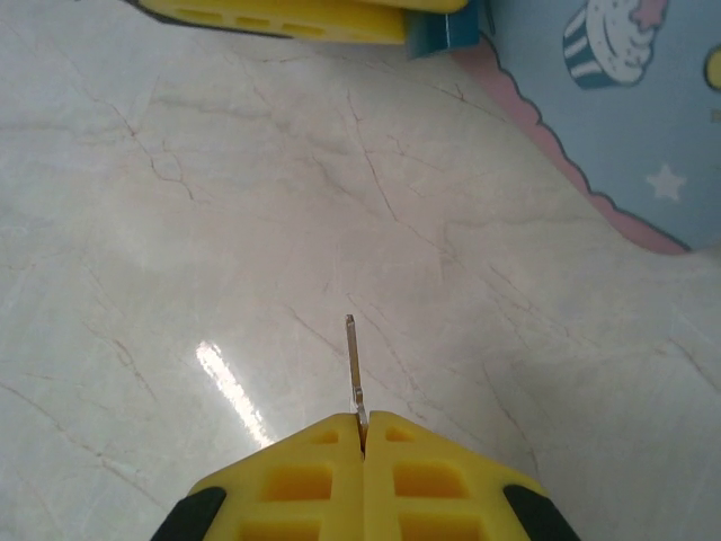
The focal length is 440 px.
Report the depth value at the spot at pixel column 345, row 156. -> Approx. 16.9 cm
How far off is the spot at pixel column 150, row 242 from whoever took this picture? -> Approx. 18.6 cm
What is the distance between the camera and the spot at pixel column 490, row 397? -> Approx. 13.4 cm
